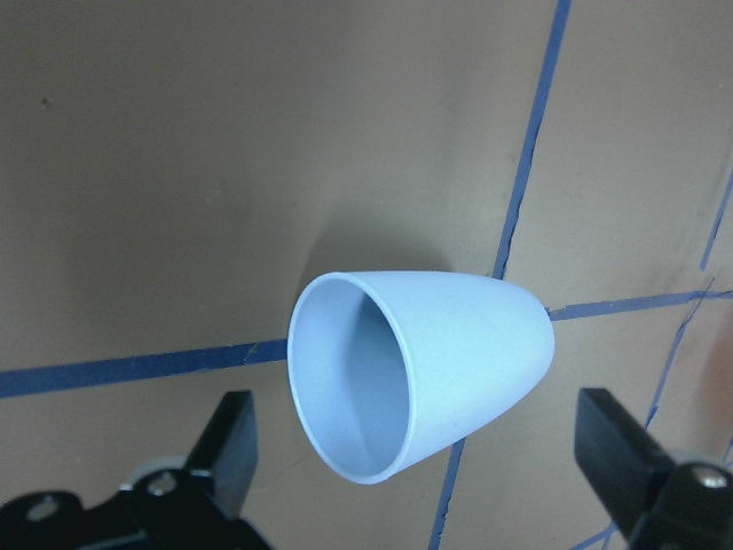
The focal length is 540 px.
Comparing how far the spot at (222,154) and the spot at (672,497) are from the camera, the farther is the spot at (222,154).
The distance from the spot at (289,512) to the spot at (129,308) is 13.8cm.
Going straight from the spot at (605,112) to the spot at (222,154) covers 22.0cm.
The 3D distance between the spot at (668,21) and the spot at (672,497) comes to 30.3cm.
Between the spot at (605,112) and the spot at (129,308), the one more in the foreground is the spot at (129,308).
